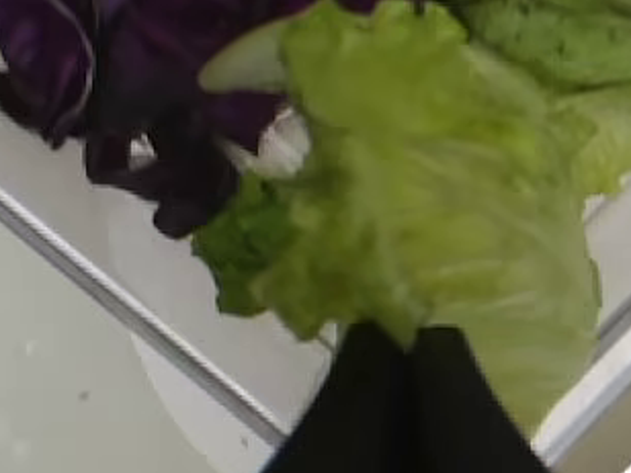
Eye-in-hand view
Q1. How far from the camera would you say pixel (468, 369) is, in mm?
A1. 103

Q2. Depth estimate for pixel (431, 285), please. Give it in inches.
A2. 4.5

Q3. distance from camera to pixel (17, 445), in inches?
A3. 10.9

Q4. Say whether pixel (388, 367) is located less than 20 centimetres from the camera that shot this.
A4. Yes.

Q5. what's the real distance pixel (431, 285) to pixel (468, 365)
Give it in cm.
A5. 1.3

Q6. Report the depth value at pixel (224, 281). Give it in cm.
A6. 23.4

